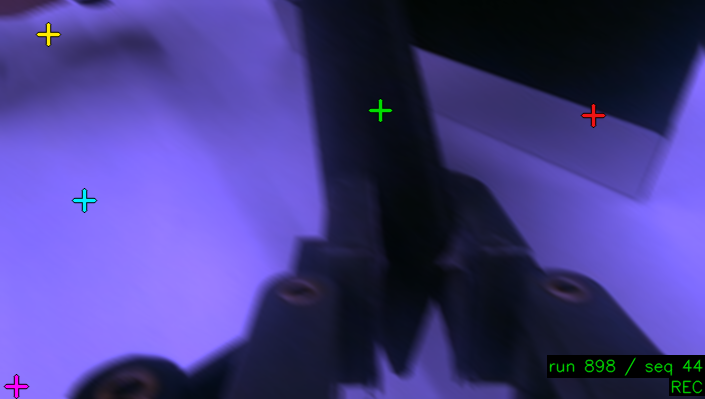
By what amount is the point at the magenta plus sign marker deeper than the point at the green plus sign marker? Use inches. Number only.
2.4
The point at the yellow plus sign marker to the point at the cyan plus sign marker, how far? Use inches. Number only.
5.8
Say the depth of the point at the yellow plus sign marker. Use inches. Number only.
10.9
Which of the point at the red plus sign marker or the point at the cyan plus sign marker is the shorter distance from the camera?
point at the red plus sign marker
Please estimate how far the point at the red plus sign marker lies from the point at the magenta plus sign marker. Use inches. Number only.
7.3
